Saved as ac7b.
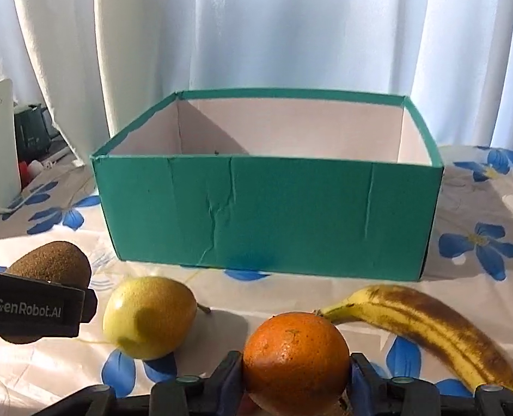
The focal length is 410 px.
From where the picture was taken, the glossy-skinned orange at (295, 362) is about 11.5 centimetres away.
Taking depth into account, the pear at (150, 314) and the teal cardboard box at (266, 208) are 12.1 centimetres apart.
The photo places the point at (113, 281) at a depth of 35.3 centimetres.
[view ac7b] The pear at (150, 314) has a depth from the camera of 25.1 centimetres.
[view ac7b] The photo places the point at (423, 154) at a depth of 34.9 centimetres.
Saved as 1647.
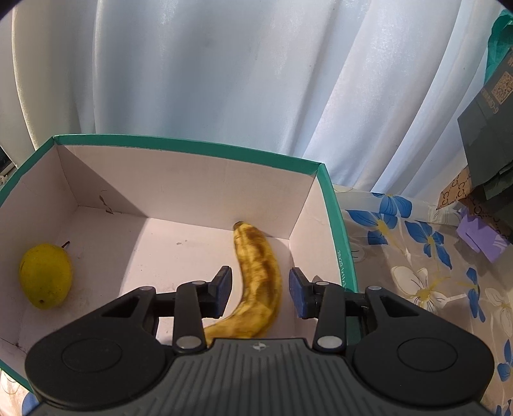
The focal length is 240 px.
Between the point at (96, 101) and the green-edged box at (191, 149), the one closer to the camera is the green-edged box at (191, 149).
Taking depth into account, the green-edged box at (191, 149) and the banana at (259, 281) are 12.7 centimetres apart.
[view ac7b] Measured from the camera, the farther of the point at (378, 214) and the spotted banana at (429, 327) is the point at (378, 214).
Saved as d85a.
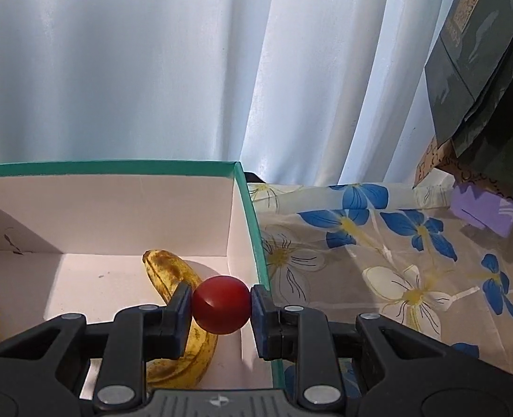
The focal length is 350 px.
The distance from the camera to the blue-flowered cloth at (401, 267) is 36.3 centimetres.
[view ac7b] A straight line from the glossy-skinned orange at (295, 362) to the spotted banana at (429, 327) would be 17.5 centimetres long.
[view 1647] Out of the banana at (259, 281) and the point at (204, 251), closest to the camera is the banana at (259, 281).
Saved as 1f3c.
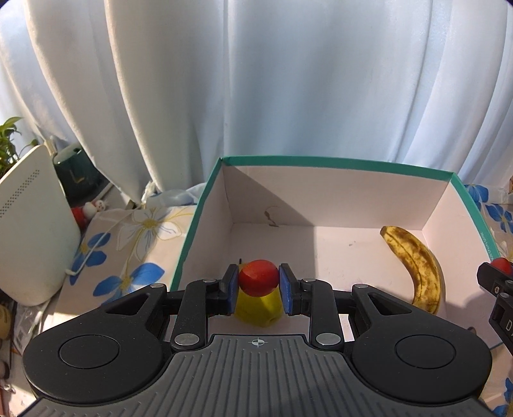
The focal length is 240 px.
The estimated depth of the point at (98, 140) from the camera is 32.1 centimetres.
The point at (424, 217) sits 27.5 centimetres from the camera.
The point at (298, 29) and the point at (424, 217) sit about 30.4 centimetres from each other.
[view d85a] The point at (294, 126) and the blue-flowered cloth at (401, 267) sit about 22.2 centimetres from each other.
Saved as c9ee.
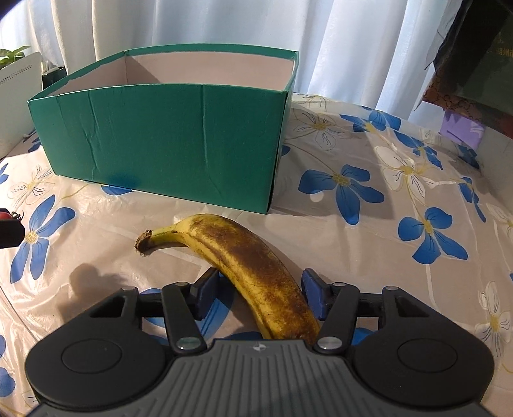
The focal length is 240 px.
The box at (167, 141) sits 16.8 centimetres from the camera.
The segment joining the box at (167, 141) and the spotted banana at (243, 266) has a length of 11.0 centimetres.
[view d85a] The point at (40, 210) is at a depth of 27.7 centimetres.
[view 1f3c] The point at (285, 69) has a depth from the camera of 28.5 centimetres.
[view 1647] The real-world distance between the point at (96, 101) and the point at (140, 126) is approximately 8.5 centimetres.
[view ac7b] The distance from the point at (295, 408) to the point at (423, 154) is 29.5 centimetres.
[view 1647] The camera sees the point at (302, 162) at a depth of 20.0 centimetres.
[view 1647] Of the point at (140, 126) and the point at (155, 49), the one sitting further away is the point at (140, 126).
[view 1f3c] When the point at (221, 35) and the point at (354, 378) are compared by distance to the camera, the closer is the point at (354, 378).
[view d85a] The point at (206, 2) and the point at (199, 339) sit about 33.0 centimetres from each other.
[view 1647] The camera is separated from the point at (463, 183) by 22.4 centimetres.
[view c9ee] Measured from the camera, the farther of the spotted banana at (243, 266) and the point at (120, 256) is the point at (120, 256).
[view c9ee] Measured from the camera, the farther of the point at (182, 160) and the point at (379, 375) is the point at (182, 160).
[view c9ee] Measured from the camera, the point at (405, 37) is 29.9 centimetres away.
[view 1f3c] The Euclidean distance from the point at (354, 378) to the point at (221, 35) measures 34.3 centimetres.
